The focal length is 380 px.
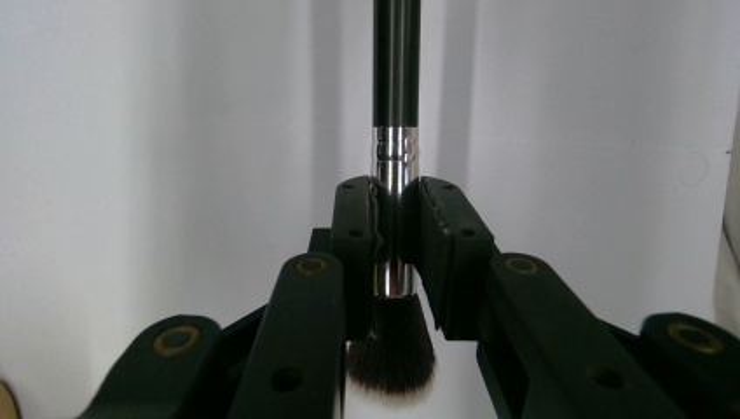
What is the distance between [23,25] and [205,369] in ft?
0.601

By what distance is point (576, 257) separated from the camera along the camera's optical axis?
16.7 centimetres

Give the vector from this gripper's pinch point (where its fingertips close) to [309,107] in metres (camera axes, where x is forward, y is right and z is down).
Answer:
(0.046, -0.035, -0.051)

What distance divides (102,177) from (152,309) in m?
0.061

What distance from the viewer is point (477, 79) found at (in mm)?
159

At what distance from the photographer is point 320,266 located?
0.074 metres

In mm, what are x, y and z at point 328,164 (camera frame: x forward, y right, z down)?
(162, -18, -19)

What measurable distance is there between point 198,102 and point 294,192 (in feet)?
0.181

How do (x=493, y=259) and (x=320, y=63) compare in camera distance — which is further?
(x=320, y=63)

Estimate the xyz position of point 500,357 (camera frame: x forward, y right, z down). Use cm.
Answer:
(7.1, 2.4, 2.8)

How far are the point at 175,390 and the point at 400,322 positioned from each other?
0.052 metres

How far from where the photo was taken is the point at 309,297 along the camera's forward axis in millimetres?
65

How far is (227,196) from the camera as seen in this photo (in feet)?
0.532

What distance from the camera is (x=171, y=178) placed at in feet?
0.528

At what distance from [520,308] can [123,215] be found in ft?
0.542

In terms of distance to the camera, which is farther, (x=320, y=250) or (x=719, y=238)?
(x=719, y=238)

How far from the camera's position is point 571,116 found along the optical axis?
0.161 metres

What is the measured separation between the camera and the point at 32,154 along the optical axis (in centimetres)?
15.9

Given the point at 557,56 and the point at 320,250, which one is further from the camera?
the point at 557,56

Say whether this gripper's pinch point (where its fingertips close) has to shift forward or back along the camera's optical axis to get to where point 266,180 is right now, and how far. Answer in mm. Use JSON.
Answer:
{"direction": "forward", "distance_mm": 48}

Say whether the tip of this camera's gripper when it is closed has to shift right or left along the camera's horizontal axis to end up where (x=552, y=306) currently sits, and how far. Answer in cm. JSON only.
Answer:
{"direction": "right", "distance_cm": 2.1}

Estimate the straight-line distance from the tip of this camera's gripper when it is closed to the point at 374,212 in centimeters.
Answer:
2.4

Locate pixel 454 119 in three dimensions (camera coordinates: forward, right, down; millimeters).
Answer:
(161, 36, -38)

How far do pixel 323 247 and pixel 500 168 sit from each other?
102 millimetres

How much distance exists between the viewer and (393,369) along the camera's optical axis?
87 mm
